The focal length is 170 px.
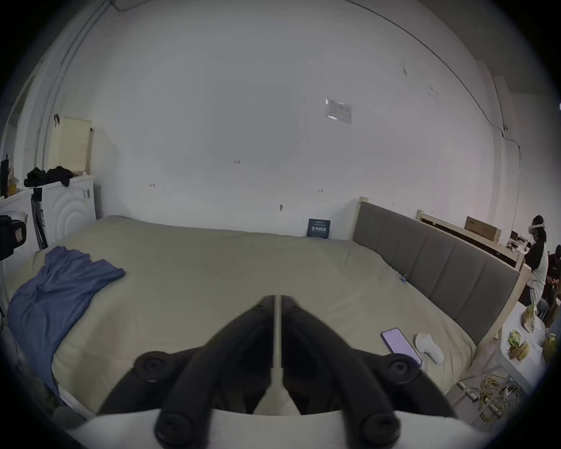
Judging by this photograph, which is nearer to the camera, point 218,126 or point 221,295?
point 221,295

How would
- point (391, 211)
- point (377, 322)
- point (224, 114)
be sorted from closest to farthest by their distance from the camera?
point (377, 322), point (391, 211), point (224, 114)

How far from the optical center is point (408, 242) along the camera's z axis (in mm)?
697

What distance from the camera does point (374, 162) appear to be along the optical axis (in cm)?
120.4

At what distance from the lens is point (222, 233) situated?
105.6 cm

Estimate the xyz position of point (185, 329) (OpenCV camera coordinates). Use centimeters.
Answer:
(-24.9, 27.7, 35.2)

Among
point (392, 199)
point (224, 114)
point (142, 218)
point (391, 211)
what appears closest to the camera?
point (391, 211)

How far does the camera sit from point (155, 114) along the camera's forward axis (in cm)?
86.7

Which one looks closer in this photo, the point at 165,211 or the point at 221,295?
the point at 221,295

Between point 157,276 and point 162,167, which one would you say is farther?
point 162,167

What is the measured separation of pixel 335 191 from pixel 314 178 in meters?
0.20

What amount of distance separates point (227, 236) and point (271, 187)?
446 millimetres

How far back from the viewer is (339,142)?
112.8 centimetres

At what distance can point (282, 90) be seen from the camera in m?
0.97

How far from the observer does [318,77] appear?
955 mm

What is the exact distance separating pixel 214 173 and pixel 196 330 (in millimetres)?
973

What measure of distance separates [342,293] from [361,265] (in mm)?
287

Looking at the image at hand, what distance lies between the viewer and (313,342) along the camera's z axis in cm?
6.2

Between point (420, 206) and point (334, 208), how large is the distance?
1053 mm

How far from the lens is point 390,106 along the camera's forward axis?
1.07 m

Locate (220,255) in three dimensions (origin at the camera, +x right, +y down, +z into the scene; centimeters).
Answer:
(-28.4, 14.6, 77.8)

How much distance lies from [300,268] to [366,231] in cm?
60.3

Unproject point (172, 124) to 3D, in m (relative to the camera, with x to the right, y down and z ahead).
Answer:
(-0.766, -0.704, 0.921)
